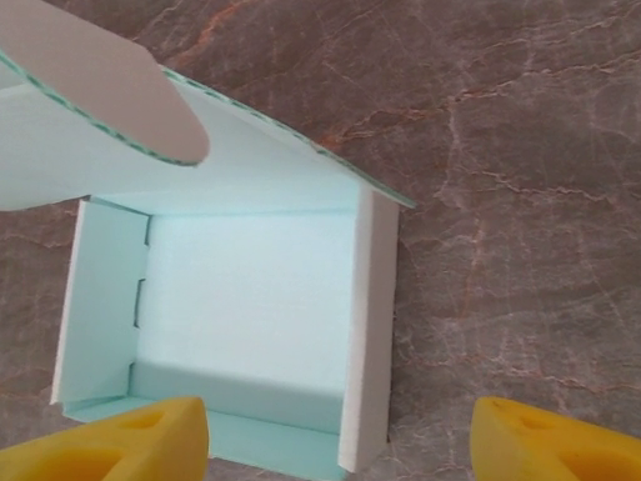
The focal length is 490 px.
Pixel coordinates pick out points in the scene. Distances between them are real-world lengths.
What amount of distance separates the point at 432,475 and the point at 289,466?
57 mm

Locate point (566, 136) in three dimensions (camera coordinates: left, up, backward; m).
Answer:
(-0.096, 0.040, -0.186)

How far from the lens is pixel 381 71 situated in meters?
0.228

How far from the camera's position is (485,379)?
0.611ft

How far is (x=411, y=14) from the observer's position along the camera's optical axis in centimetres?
22.5

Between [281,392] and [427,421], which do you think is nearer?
[427,421]

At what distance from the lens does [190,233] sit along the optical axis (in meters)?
0.262

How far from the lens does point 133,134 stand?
62 millimetres

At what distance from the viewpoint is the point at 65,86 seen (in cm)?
5.8

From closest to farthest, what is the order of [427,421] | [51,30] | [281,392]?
1. [51,30]
2. [427,421]
3. [281,392]

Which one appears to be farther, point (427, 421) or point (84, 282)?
point (84, 282)

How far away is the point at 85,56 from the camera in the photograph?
0.065 meters

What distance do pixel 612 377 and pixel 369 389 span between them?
0.280 ft

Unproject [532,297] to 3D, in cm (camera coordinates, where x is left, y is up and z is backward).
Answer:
(-8.1, -2.2, -18.3)

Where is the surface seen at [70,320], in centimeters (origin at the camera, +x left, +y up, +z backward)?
(12.0, -3.8, -23.7)

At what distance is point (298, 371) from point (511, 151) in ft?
0.433

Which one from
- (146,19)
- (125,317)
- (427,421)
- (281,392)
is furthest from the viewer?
(146,19)

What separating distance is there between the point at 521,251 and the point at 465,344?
0.139 ft

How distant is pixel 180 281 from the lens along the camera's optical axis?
0.260 meters

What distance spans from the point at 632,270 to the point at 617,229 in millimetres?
16

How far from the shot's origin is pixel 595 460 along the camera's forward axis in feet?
0.230

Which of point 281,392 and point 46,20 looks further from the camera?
point 281,392
